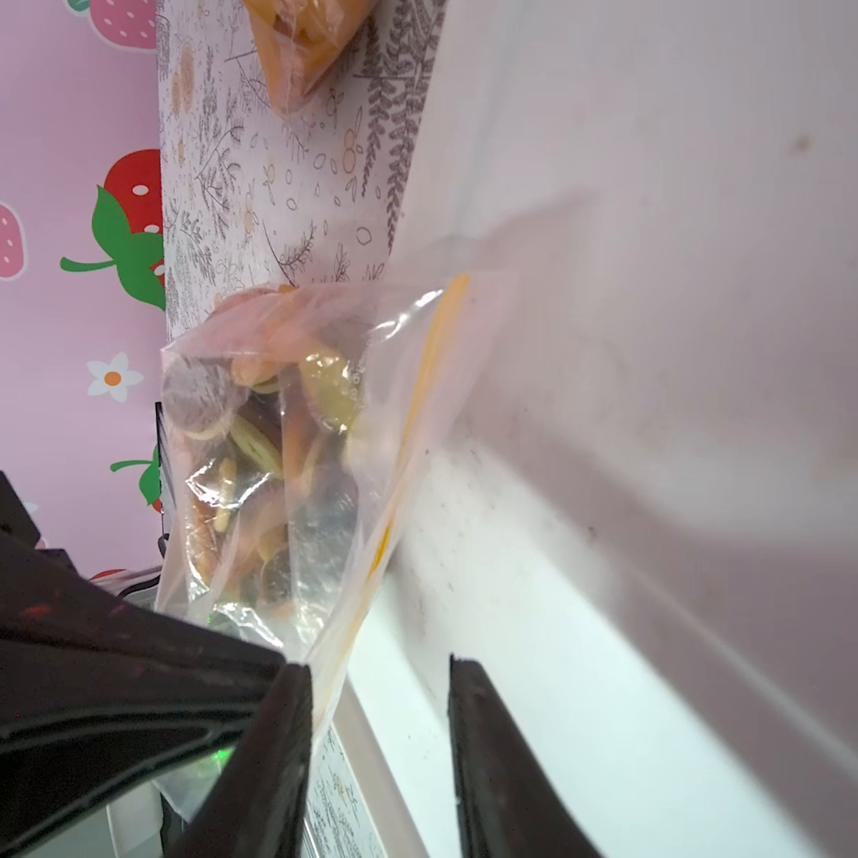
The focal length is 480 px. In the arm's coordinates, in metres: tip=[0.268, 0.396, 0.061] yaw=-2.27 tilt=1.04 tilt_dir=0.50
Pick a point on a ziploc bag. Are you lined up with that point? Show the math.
Ziploc bag: pixel (302, 31)
Spot straight below the gripper: (534, 625)
Error right in the image ≈ -0.076 m
Error up in the image ≈ 0.153 m
Image right, in the arm's axes = (cos(yaw), sin(yaw)) = (cos(-2.27), sin(-2.27)) = (-0.644, -0.765)
Image up, in the arm's axes = (-sin(yaw), cos(yaw)) = (0.765, -0.644)
Move = error right × image right + error up × image up = -0.076 × (-0.644, -0.765) + 0.153 × (0.765, -0.644) = (0.166, -0.040) m
Goal = tip + move = (0.268, 0.396) + (0.166, -0.040) = (0.434, 0.356) m
Length of the move = √(0.166² + (-0.040)²) = 0.171 m
Lined up (within 0.02 m)? 0.171 ≥ 0.02, so no
